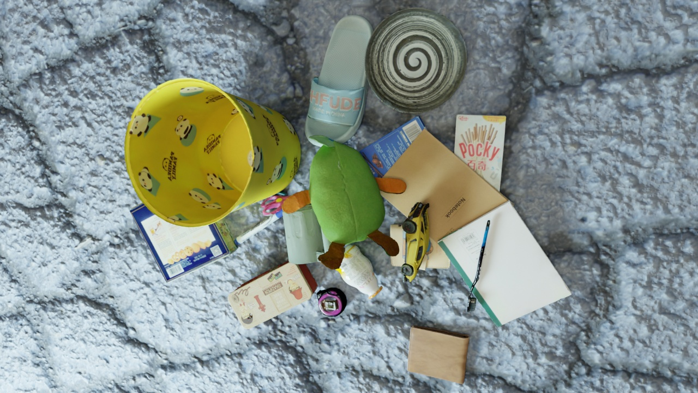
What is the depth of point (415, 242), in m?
0.882
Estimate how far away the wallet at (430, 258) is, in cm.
95.7
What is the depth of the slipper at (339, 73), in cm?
91.2
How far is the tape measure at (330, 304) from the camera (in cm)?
101.8
